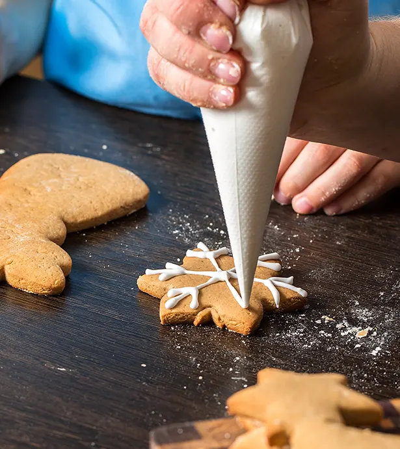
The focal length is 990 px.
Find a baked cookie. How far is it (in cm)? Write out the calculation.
Location: (219, 291)
Opposite edges: (138, 286), (306, 295)
Span in the image = √((306 - 138)² + (295 - 286)²) = 168 px
Physical span ≈ 8.7 cm
Distance = focal length · physical span / span in the image = 990 · 8.7 / 168 = 51.3 cm
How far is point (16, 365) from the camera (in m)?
0.470
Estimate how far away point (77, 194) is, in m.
0.599
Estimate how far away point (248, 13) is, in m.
0.427
